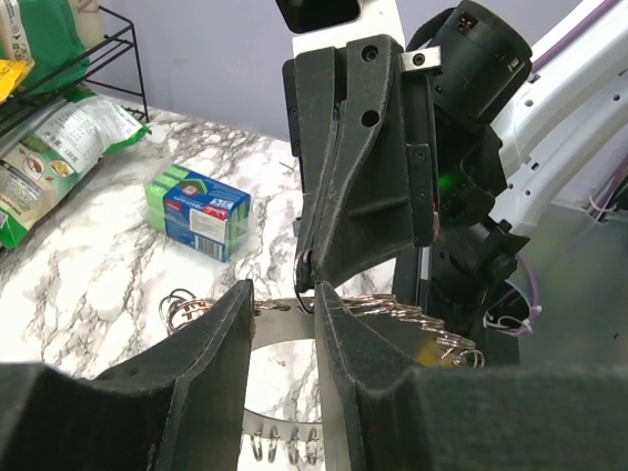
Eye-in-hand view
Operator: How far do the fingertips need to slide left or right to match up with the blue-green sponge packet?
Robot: 4.4 inches to the left
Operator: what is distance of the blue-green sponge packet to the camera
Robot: 20.7 inches
